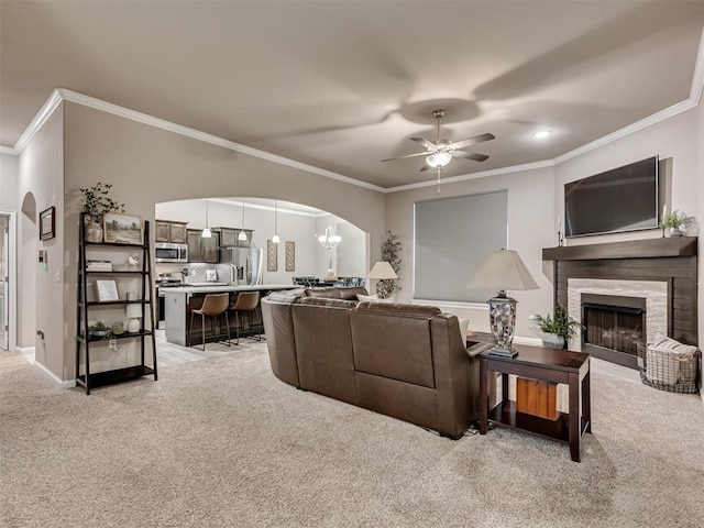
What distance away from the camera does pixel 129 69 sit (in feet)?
11.1

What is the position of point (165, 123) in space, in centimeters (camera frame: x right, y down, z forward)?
(-217, -163, 454)

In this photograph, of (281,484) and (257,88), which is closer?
(281,484)

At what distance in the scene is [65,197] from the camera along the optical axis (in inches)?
150

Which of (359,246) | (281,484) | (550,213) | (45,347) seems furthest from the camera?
(359,246)

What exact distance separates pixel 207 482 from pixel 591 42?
399cm

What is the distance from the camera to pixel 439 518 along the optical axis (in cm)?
186

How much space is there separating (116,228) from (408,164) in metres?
4.22

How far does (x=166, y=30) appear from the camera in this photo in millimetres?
2834

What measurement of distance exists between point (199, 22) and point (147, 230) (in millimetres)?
2346

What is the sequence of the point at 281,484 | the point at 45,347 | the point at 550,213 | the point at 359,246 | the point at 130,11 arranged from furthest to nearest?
the point at 359,246
the point at 550,213
the point at 45,347
the point at 130,11
the point at 281,484

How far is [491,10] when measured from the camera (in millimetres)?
2605

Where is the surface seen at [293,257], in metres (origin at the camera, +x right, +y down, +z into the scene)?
(-1.75, -0.18, 11.55)

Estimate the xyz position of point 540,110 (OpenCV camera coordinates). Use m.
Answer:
(2.03, -1.65, 4.19)

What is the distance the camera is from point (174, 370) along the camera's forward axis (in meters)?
4.55

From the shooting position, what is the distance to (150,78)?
3.53 m

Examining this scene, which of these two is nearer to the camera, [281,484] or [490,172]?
[281,484]

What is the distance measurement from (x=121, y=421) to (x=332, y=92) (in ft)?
11.2

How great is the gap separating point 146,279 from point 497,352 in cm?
389

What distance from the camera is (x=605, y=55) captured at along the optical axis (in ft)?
10.3

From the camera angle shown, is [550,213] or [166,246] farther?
[166,246]

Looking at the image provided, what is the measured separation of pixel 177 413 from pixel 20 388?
6.34ft

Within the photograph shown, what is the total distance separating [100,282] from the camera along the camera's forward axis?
3.91m
